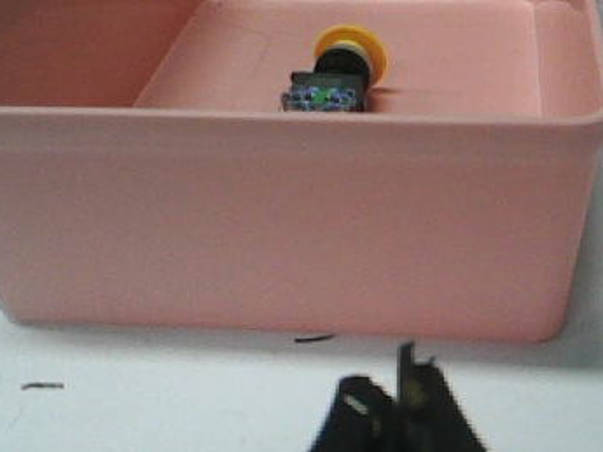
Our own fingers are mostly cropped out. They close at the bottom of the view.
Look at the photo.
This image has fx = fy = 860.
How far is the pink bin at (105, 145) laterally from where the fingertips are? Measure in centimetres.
left: 9.1

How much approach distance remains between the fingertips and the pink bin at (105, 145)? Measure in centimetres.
16.5

